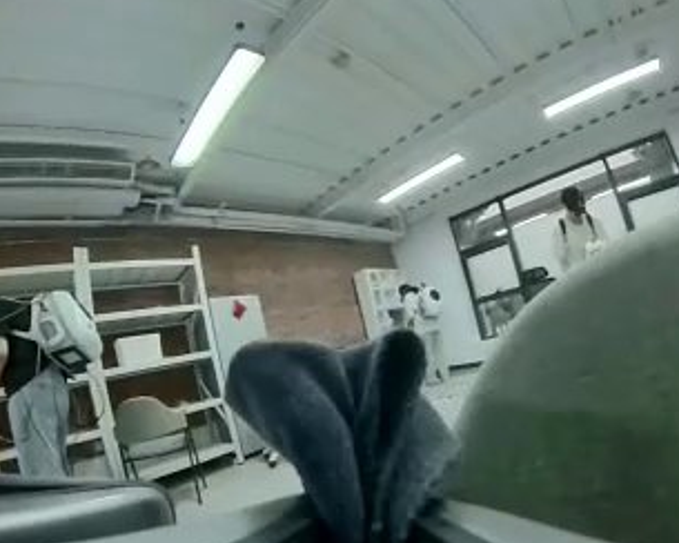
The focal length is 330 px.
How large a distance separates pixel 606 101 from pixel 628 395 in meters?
4.842

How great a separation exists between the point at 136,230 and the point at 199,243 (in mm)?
706

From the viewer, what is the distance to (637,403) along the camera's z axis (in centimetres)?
9.5

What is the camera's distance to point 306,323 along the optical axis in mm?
4404

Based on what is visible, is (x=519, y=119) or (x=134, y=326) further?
(x=519, y=119)

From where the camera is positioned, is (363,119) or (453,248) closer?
(363,119)

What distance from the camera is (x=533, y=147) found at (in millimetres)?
4245

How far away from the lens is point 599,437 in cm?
10.0

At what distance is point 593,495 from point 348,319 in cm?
486.1

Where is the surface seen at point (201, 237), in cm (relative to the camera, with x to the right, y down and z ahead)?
(-161.4, -43.2, 385.8)

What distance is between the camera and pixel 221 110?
7.136 ft

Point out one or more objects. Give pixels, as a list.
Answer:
- dark cloth (335,406)

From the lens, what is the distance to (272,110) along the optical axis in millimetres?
2852

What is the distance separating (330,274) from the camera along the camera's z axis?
4977 mm

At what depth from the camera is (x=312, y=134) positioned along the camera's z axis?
10.930ft

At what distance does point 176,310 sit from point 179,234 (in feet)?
4.186

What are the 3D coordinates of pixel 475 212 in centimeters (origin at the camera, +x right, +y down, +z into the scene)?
(205.1, -94.4, 491.6)

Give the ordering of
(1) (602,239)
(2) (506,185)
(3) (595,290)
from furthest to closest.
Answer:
1. (2) (506,185)
2. (1) (602,239)
3. (3) (595,290)
